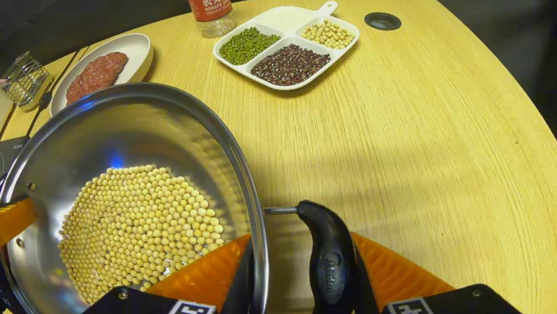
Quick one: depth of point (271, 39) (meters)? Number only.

0.312

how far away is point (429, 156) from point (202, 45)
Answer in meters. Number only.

0.352

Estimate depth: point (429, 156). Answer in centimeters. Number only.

20.3

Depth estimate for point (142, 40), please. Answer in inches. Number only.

14.3

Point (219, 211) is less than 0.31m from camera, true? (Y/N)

Y

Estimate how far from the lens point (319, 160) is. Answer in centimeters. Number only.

22.4

